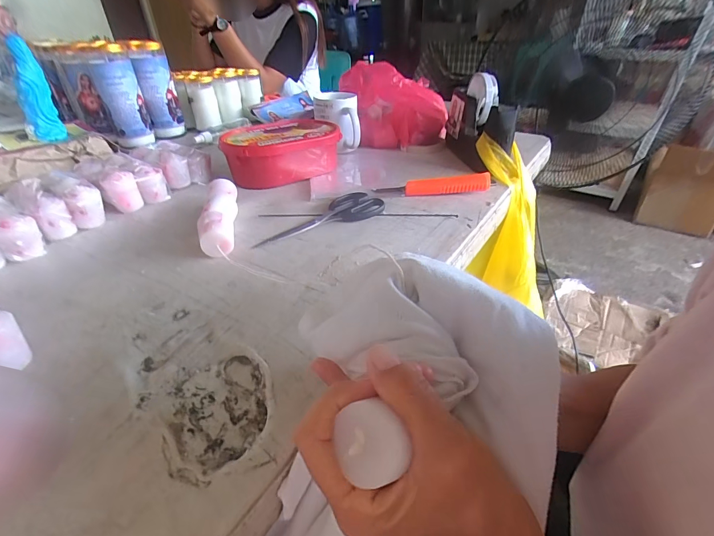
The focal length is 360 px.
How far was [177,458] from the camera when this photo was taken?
0.22 metres

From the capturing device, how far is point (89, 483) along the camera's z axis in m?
0.21

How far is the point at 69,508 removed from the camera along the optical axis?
201 millimetres

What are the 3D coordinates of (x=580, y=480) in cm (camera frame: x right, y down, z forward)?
(15.3, 14.5, 24.8)

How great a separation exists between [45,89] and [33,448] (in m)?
0.65

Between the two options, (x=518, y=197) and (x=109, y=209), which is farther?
(x=518, y=197)

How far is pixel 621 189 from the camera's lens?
208.5 cm

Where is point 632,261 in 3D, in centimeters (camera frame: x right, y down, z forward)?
(129.6, -3.1, 170.6)

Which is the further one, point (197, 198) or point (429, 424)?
point (197, 198)

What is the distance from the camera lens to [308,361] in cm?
28.6

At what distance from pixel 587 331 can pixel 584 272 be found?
79.0cm

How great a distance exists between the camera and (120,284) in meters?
0.37

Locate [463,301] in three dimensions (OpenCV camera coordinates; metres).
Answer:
(0.063, 0.020, 0.216)

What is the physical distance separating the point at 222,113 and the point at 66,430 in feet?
2.91

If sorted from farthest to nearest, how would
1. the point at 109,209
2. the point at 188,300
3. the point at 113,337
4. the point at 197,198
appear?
the point at 197,198 > the point at 109,209 > the point at 188,300 > the point at 113,337

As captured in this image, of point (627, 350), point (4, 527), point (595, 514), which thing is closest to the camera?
point (4, 527)

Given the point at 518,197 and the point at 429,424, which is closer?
the point at 429,424

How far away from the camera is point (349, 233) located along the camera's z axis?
1.439 feet

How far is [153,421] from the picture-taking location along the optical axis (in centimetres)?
24.4

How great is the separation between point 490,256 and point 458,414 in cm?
43.7

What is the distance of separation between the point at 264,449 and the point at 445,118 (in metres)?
0.67

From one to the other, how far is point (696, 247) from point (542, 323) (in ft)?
7.33

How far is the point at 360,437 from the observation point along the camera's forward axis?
0.15 metres
